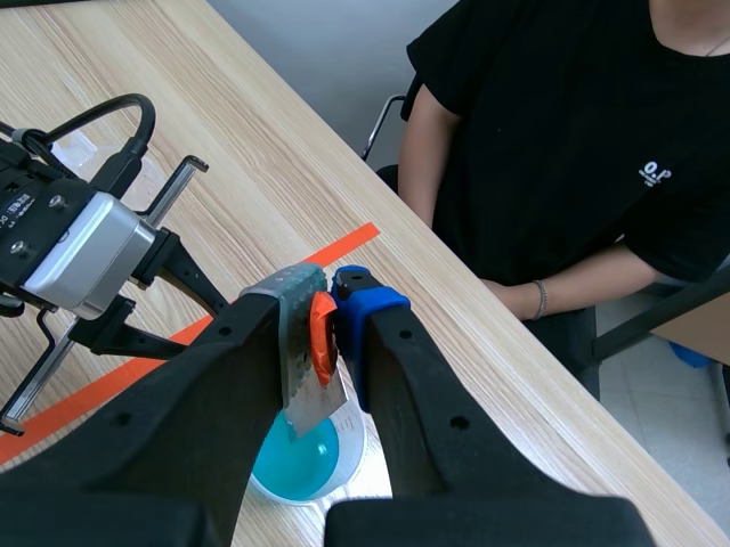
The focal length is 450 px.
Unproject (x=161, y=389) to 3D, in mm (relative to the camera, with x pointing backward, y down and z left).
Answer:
(-69, 18, 33)

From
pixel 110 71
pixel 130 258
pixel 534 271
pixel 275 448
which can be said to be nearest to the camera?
pixel 130 258

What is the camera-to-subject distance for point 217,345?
0.271ft

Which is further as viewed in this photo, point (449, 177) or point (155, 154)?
point (449, 177)

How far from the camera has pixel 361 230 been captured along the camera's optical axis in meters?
0.545

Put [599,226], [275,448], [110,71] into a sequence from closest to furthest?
[275,448] < [110,71] < [599,226]

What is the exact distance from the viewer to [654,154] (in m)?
0.569

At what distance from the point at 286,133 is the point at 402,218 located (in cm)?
19.0

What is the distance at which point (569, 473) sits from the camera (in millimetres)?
463

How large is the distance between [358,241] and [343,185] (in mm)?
86

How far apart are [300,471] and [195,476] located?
0.330 meters

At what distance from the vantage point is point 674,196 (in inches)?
23.76

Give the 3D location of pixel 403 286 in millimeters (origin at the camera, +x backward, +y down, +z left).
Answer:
(-521, 18, -37)

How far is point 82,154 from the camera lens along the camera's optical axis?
0.394 meters

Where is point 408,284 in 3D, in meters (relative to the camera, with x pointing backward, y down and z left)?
(-0.525, 0.015, -0.044)

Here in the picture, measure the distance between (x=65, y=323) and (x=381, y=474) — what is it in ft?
1.028

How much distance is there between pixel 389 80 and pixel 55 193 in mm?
865

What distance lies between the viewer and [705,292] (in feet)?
3.415

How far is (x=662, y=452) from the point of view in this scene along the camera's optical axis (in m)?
1.461

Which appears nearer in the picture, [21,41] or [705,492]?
[21,41]

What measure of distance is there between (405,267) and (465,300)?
0.083 meters

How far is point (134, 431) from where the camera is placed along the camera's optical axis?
0.061 meters

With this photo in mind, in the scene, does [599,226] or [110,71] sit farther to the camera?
[599,226]
